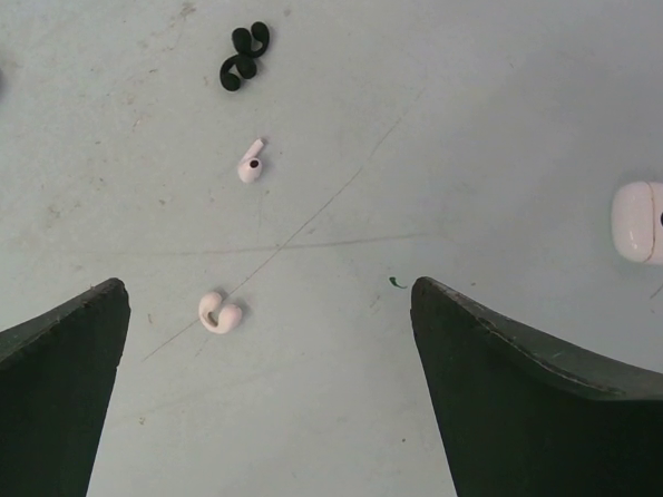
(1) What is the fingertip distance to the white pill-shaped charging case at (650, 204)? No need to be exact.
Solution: 11 inches
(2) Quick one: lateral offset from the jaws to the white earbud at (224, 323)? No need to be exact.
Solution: left: 1 inch
